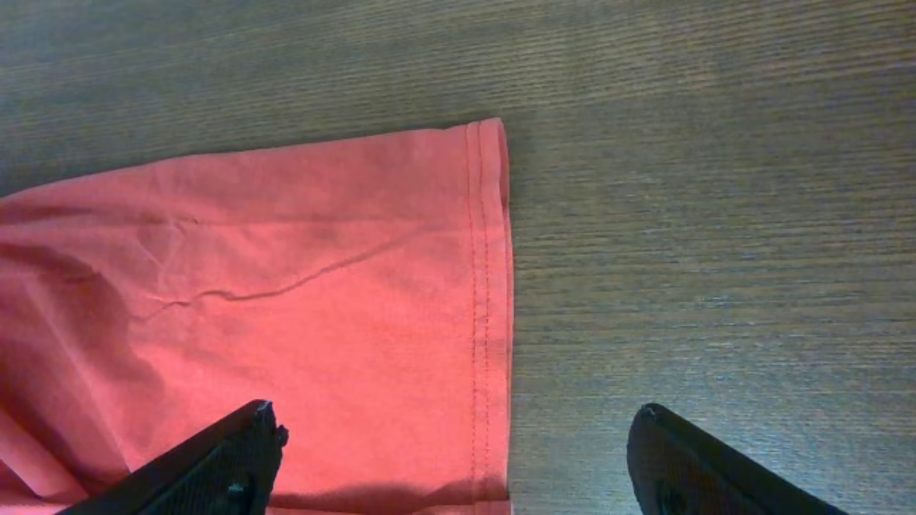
**Question:** The fabric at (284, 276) — how far ahead of the fingertips along the approach axis?
A. 81 mm
B. 123 mm
**Answer:** B

**Question:** right shift needed to reach the fabric?
A. Yes
B. No
**Answer:** B

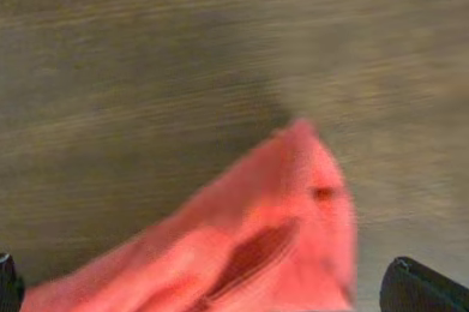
**Question:** The fabric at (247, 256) — how far ahead of the fingertips along the approach axis?
A. 59 mm
B. 123 mm
**Answer:** A

**Question:** right shift needed to reach the fabric?
A. Yes
B. No
**Answer:** A

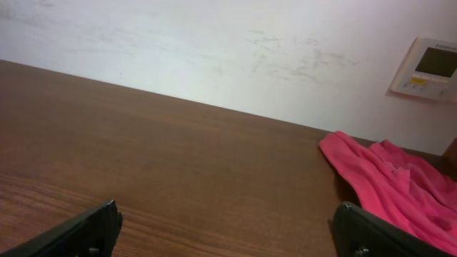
**Question:** The fabric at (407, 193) — how far ahead of the fingertips along the approach axis?
A. 232 mm
B. 503 mm
**Answer:** A

**Question:** right shift needed to reach the fabric?
A. Yes
B. No
**Answer:** A

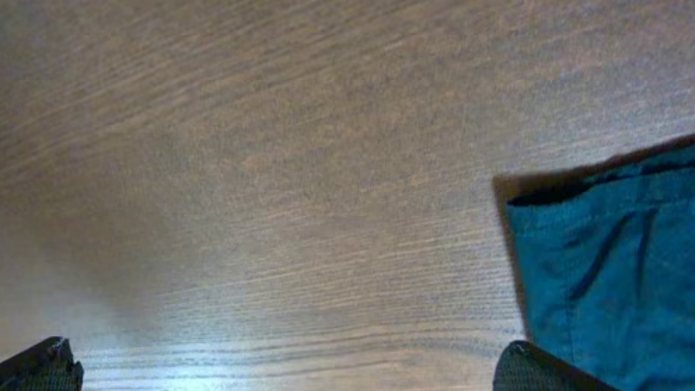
**Question:** The navy garment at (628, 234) — how far ahead of the fingertips along the approach axis?
A. 51 mm
B. 13 mm
C. 103 mm
D. 25 mm
**Answer:** C

**Question:** right shift needed to reach the navy garment?
A. Yes
B. No
**Answer:** A

